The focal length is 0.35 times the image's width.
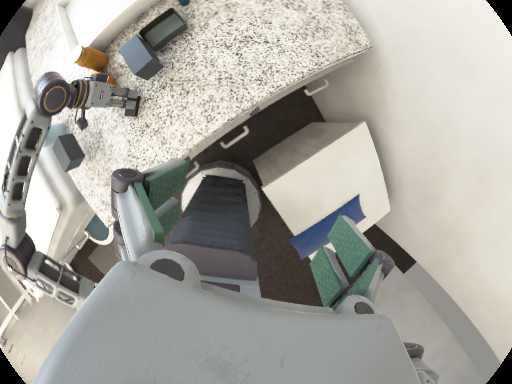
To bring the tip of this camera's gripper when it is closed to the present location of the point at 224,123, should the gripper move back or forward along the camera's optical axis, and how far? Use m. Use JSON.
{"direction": "forward", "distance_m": 0.315}

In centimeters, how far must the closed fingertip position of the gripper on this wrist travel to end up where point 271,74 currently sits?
43.1

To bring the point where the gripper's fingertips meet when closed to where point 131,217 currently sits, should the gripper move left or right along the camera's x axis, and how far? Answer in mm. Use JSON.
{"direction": "left", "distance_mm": 43}

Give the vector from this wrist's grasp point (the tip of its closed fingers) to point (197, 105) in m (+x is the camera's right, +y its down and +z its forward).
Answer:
(-0.152, -0.245, 0.288)

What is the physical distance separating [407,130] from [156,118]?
954 millimetres

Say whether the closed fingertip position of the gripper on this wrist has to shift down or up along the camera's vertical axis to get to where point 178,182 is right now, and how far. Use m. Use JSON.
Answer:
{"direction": "up", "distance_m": 0.026}

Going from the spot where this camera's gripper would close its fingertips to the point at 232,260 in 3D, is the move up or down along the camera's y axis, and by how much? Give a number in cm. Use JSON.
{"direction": "down", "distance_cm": 18.3}

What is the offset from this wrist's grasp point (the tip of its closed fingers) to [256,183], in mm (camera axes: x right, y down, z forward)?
(3, -84, 1219)

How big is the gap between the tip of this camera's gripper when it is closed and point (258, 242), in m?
1.638

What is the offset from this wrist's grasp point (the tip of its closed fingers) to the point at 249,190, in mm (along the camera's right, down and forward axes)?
(-44, -30, 1094)

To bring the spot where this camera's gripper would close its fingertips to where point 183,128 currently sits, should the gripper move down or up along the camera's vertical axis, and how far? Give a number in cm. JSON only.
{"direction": "up", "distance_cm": 18.9}

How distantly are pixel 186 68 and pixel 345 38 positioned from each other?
0.483 meters

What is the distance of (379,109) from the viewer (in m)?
0.669

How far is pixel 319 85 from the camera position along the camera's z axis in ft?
3.409

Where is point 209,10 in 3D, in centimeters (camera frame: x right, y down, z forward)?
(-13.0, -50.7, 31.0)

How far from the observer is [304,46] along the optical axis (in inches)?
14.83

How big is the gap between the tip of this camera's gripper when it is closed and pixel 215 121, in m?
0.385

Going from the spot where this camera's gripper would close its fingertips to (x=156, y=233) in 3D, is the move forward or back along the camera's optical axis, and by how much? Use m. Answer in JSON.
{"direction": "back", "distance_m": 0.082}

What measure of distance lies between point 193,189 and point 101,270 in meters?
2.110

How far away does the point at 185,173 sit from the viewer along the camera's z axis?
4.48 inches
